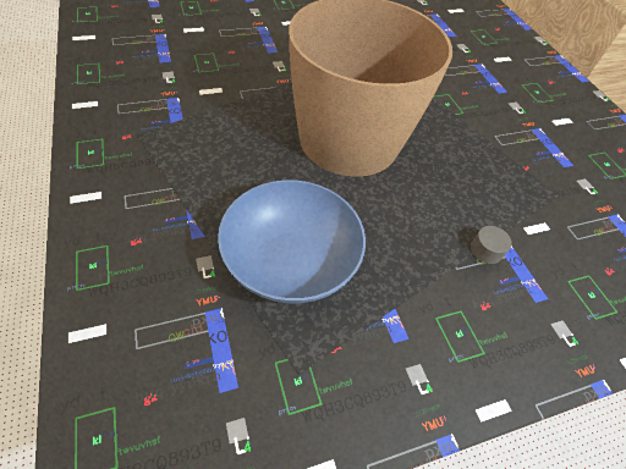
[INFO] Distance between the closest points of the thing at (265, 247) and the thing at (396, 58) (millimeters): 69
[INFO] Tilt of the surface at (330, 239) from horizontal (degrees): 31
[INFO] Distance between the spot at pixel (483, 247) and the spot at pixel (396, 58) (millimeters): 323
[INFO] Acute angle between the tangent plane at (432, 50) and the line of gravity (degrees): 5
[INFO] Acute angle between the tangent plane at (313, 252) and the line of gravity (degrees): 89
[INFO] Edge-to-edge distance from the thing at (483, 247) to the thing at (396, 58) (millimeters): 165
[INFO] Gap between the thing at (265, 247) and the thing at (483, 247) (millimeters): 165
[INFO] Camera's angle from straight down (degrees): 36
